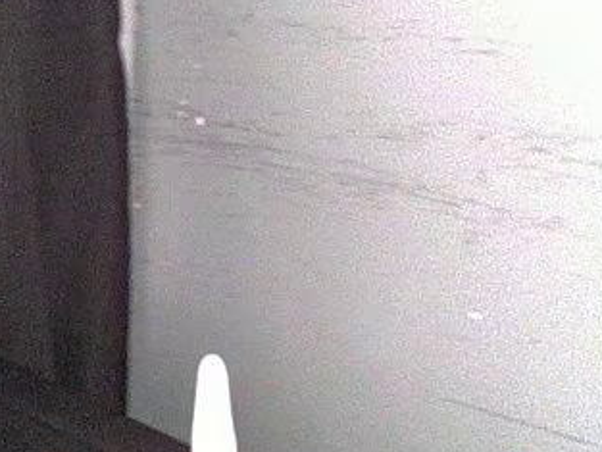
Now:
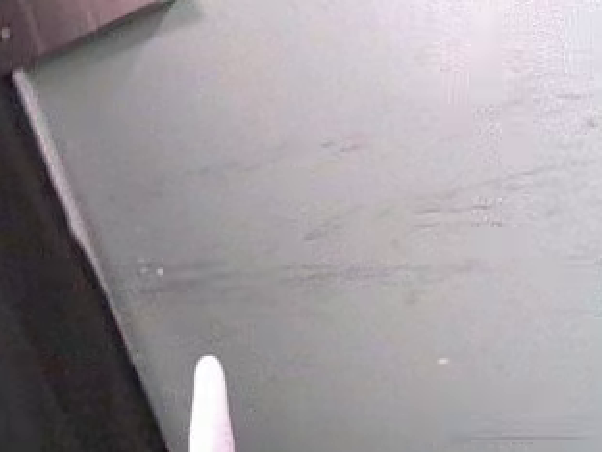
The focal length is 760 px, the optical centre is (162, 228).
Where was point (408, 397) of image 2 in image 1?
[416, 339]
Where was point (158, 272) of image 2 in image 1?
[197, 121]
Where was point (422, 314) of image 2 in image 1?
[473, 258]
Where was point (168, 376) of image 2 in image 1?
[162, 234]
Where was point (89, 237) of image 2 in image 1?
[134, 57]
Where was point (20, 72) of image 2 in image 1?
out of view
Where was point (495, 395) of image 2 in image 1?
[512, 367]
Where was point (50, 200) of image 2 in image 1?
[110, 0]
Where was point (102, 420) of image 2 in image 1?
[75, 254]
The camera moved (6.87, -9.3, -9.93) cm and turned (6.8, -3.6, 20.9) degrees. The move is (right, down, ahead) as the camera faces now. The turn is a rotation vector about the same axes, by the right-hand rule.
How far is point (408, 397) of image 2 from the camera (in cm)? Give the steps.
Match in image 1: (416, 339)
Lens distortion: small
Corrected for the turn = (416, 339) rotated by (-6.8, 3.6, -20.9) degrees = (515, 323)
Disparity in x = 515 - 408 = 107 px
Pixels from centre = 515 - 162 = 353 px
Depth = (focal length * move right - pixels from centre * move ahead) / disparity = (760 * 6.87 - 353 * (-9.93)) / 107 = (5221.2 - (-3505.29)) / 107 = 8726.49 / 107 = 81.6 cm
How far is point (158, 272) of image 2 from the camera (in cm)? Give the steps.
Match in image 1: (197, 121)
Lens distortion: small
Corrected for the turn = (197, 121) rotated by (-6.8, 3.6, -20.9) degrees = (219, 196)
Disparity in y = 196 - 272 = -76 px
Pixels from centre = 196 - 228 = -32 px
Depth = (focal length * move down - pixels from centre * move ahead) / disparity = (760 * (-9.3) - (-32) * (-9.93)) / (-76) = (-7068 - 317.76) / (-76) = -7385.76 / (-76) = 97.2 cm
